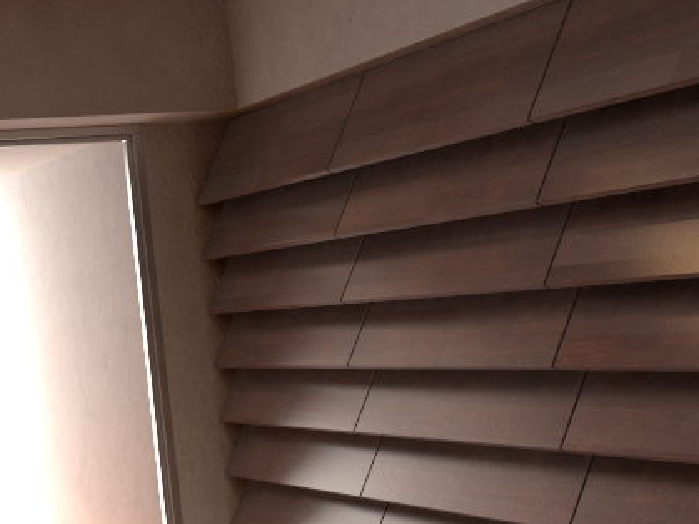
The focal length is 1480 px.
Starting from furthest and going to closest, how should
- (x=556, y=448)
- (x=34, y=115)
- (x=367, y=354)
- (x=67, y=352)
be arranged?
1. (x=67, y=352)
2. (x=34, y=115)
3. (x=367, y=354)
4. (x=556, y=448)

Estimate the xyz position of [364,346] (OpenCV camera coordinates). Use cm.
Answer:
(4, 24, 424)

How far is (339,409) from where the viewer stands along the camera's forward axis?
14.4 ft

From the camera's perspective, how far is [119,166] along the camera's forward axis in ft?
16.6

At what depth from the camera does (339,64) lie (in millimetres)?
4329

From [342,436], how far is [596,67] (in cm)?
167

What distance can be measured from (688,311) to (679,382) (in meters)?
0.17

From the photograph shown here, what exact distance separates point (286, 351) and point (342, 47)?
3.24ft

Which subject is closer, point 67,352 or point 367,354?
point 367,354

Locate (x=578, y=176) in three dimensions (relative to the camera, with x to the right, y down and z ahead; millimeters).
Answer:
(504, -189, 3318)

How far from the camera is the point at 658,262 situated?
3093mm

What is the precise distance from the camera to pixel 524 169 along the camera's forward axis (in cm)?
353

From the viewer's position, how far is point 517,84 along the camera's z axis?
3.54 m

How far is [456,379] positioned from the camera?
12.9 feet

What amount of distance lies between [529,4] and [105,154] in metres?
1.95

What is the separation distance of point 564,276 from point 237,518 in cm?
213

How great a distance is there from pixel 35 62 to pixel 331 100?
3.12ft

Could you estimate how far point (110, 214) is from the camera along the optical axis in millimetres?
5026

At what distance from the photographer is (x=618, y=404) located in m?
3.31

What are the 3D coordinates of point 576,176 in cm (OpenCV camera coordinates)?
(50, -19, 332)

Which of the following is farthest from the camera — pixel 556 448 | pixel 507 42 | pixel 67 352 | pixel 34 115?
pixel 67 352

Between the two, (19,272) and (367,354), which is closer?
(367,354)
